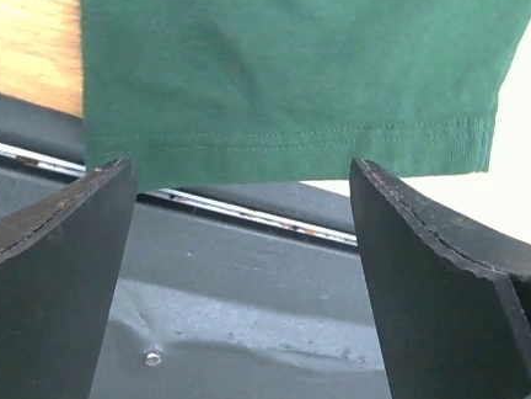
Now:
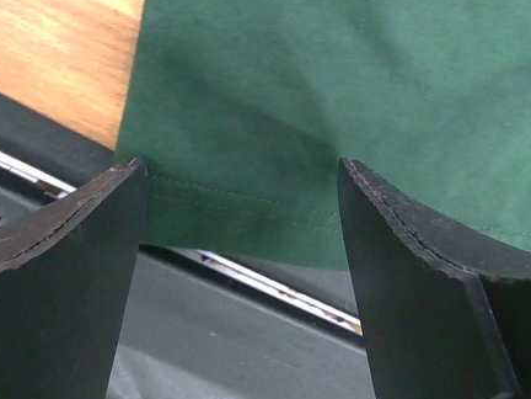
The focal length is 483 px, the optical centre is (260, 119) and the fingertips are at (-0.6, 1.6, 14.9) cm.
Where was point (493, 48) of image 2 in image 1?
out of view
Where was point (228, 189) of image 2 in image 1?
[178, 132]
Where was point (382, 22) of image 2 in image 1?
out of view
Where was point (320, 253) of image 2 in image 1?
[262, 169]
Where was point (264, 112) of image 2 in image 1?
[194, 62]
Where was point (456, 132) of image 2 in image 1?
[350, 52]
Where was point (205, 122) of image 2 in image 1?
[148, 79]
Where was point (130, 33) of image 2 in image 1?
[72, 16]
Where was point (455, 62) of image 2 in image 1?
out of view
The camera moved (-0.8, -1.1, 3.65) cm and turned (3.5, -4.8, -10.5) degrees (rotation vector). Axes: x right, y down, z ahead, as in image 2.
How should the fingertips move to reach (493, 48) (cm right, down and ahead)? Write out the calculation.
In image 1: out of view, so can't triangulate
Estimated depth ≈ 15.2 cm
Right of the camera = (x - centre x) * depth / focal length = (493 - 260) * 15.2 / 483 = 7.3 cm
Down from the camera = (y - centre y) * depth / focal length = (48 - 119) * 15.2 / 483 = -2.2 cm
From the fingertips = (right, down, depth) - fingertips = (7.3, -2.2, 15.2) - (-0.6, 1.6, 14.9) = (7.9, -3.8, 0.3) cm
Would closing now pinch that exact spot? no
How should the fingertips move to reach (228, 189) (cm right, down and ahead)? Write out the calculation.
In image 1: (178, 132)
Lens distortion: small
Corrected for the turn = (178, 132) rotated by (-3.5, 4.8, 10.5) degrees = (215, 150)
Shift in y = 150 - 189 = -39 px
Pixels from centre = 150 - 119 = 31 px
Depth = (focal length * move down - pixels from centre * move ahead) / shift = (483 * (-1.1) - 31 * 3.65) / (-39) = (-531.3 - 113.15) / (-39) = -644.45 / (-39) = 16.5 cm
Right of the camera = (x - centre x) * depth / focal length = (228 - 260) * 16.5 / 483 = -1.1 cm
Down from the camera = (y - centre y) * depth / focal length = (189 - 119) * 16.5 / 483 = 2.4 cm
From the fingertips = (right, down, depth) - fingertips = (-1.1, 2.4, 16.5) - (-0.6, 1.6, 14.9) = (-0.5, 0.8, 1.6) cm
Would closing now pinch that exact spot? maybe
